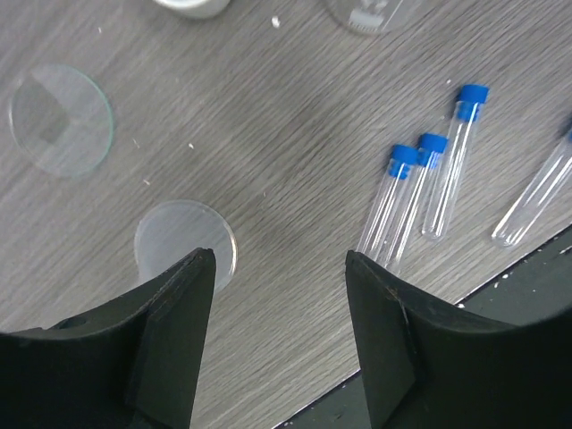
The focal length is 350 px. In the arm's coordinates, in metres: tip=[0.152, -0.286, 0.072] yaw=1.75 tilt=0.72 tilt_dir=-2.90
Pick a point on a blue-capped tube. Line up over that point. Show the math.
Blue-capped tube: at (404, 155)
Going straight down, the gripper lands at: (285, 232)
Offset right in the image ≈ 0.064 m
Offset up in the image ≈ 0.043 m
Image right, in the arm's axes = (cos(yaw), sin(yaw)) = (cos(1.75), sin(1.75)) = (-0.178, 0.984)
Image up, in the arm's axes = (-sin(yaw), cos(yaw)) = (-0.984, -0.178)
Move = offset right × image right + offset up × image up = 0.064 × (-0.178, 0.984) + 0.043 × (-0.984, -0.178) = (-0.054, 0.055) m
Goal = tip + move = (0.152, -0.286) + (-0.054, 0.055) = (0.098, -0.231) m
Length of the move = √((-0.054)² + 0.055²) = 0.077 m
Lined up before moving (within 0.02 m)? 0.077 ≥ 0.02, so no
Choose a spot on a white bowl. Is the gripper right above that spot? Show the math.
White bowl: at (199, 12)
Going straight down, the gripper lands at: (285, 232)
Offset right in the image ≈ -0.039 m
Offset up in the image ≈ 0.111 m
Image right, in the arm's axes = (cos(yaw), sin(yaw)) = (cos(1.75), sin(1.75)) = (-0.178, 0.984)
Image up, in the arm's axes = (-sin(yaw), cos(yaw)) = (-0.984, -0.178)
Move = offset right × image right + offset up × image up = -0.039 × (-0.178, 0.984) + 0.111 × (-0.984, -0.178) = (-0.102, -0.058) m
Goal = tip + move = (0.152, -0.286) + (-0.102, -0.058) = (0.050, -0.344) m
Length of the move = √((-0.102)² + (-0.058)²) = 0.117 m
Lined up (within 0.02 m)? 0.117 ≥ 0.02, so no
